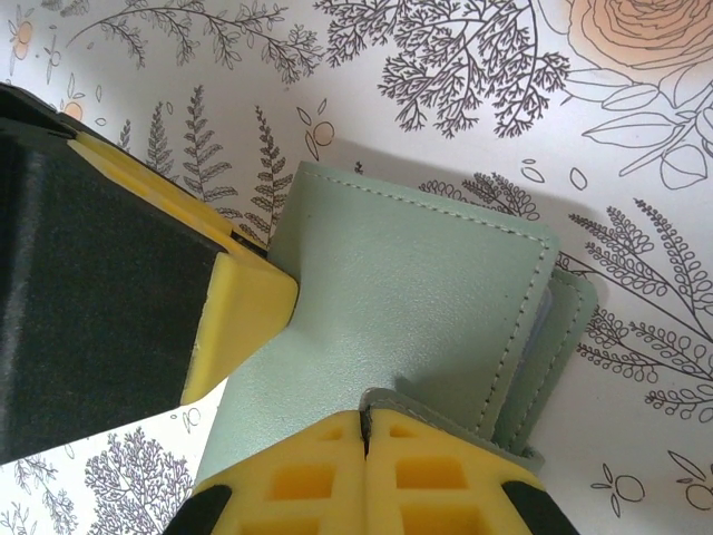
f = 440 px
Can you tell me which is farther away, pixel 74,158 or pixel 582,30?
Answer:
pixel 582,30
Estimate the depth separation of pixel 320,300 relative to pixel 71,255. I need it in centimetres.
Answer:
4.5
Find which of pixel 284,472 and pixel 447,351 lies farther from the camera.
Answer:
pixel 447,351
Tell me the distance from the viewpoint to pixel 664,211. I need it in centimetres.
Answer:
9.5
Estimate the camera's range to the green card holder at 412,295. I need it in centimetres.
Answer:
10.2
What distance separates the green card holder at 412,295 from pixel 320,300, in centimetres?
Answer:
2.6
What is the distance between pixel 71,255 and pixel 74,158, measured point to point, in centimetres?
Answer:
1.7
